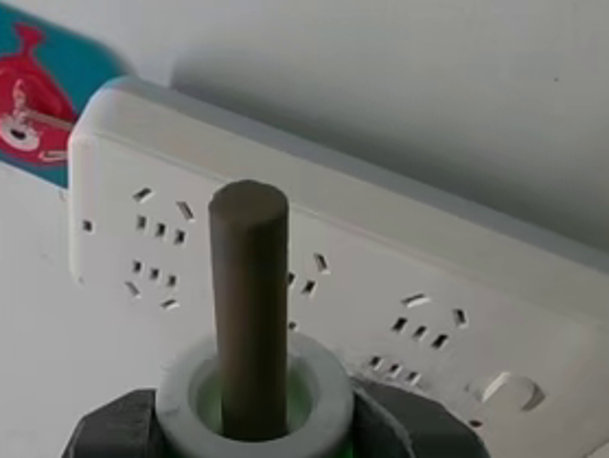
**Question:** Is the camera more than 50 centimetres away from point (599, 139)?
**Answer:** No

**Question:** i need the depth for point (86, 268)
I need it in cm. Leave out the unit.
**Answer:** 26.9

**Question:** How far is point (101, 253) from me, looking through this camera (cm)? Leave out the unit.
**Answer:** 26.1

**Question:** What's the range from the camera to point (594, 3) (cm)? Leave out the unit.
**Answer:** 20.5

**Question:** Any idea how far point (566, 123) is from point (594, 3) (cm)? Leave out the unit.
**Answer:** 3.5

